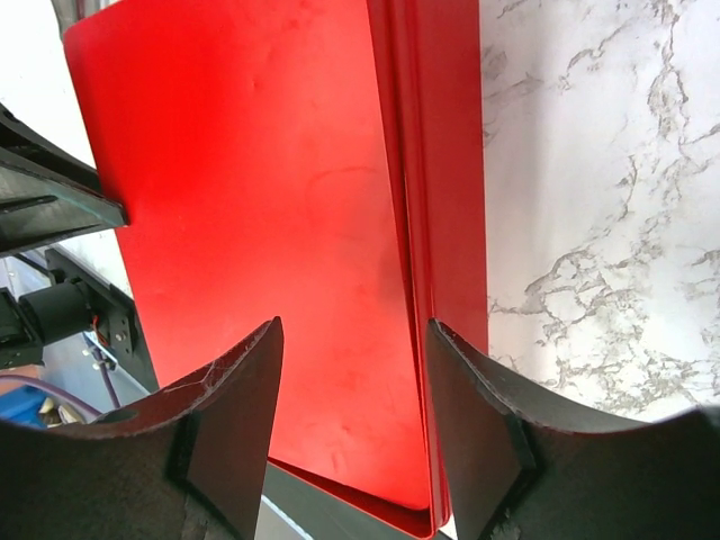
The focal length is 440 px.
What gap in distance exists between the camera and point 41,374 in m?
0.795

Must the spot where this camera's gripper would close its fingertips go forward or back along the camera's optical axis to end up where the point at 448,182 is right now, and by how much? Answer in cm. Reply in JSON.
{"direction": "forward", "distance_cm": 1.8}

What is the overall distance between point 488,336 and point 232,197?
0.469 feet

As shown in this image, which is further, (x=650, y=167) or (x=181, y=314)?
(x=181, y=314)

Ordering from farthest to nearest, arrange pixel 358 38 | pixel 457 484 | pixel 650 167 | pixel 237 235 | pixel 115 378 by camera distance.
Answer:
1. pixel 115 378
2. pixel 237 235
3. pixel 650 167
4. pixel 358 38
5. pixel 457 484

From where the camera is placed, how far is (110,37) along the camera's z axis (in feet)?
0.696

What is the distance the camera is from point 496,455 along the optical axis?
7.6 cm

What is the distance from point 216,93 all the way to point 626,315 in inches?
7.66

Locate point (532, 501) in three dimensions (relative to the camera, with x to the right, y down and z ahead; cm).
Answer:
(2.5, 3.2, 6.2)

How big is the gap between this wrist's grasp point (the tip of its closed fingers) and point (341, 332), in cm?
3.5

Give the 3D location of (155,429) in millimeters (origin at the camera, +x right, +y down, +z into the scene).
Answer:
(-28, 22, 61)

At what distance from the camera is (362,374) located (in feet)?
0.602

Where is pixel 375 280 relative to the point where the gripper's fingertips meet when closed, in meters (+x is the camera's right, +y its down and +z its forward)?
(0.008, -0.017, 0.016)

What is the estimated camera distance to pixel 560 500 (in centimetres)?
5.7

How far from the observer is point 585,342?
19.6 centimetres

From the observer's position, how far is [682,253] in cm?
16.4

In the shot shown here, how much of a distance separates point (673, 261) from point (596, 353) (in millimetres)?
51

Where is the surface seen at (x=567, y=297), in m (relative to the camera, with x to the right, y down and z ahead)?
(0.093, 0.012, 0.195)

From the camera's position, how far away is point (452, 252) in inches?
6.91

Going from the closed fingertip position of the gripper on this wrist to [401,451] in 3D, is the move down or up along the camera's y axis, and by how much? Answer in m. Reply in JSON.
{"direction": "down", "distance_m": 0.055}

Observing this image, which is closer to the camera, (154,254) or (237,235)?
(237,235)

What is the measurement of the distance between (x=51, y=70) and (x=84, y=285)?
0.755ft

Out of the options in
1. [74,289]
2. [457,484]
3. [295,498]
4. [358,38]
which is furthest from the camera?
[74,289]

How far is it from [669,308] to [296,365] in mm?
158

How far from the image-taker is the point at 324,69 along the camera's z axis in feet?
0.485

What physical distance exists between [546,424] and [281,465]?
20.9 centimetres

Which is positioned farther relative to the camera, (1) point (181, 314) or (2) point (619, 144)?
(1) point (181, 314)
